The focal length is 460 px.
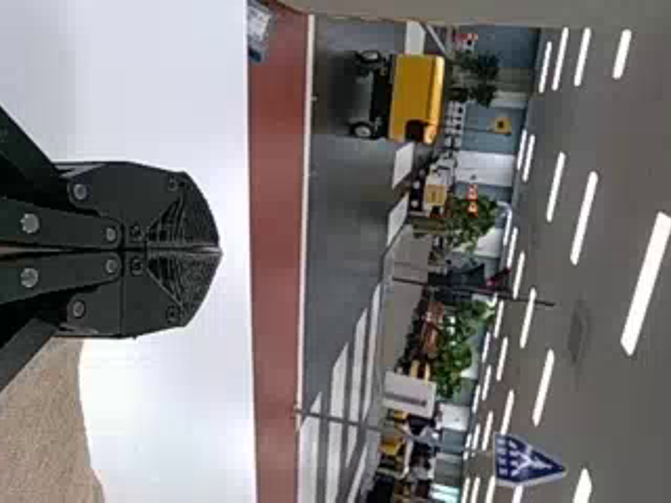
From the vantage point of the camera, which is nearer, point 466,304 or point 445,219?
point 445,219

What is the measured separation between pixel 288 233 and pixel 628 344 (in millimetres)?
3165

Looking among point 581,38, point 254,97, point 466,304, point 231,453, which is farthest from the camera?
point 466,304

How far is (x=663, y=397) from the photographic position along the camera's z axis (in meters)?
3.13

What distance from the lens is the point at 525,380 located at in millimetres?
8298

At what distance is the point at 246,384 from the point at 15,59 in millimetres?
488

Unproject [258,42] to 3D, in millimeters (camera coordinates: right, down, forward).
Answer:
(-317, -875, 1920)

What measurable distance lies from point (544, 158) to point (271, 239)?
8788 mm

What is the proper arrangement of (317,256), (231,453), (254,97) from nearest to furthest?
(231,453) < (254,97) < (317,256)

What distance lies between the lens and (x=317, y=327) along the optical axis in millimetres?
3959

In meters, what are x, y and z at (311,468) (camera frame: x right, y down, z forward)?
(-0.222, 2.066, 4.341)

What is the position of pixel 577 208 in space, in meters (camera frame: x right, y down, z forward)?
(3.514, -0.624, 6.318)

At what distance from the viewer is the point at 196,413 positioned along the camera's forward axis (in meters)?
0.54

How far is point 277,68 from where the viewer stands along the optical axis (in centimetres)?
248.7

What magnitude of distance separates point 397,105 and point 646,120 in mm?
2504

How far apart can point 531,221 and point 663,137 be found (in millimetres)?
6438

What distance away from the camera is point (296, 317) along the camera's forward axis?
3409 mm

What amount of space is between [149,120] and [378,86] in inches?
150.67

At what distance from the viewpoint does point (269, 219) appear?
268.6 centimetres

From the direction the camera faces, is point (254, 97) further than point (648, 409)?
No

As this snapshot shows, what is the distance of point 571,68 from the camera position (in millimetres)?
8022

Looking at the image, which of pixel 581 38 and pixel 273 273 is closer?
pixel 273 273

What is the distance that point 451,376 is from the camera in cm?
1036.9
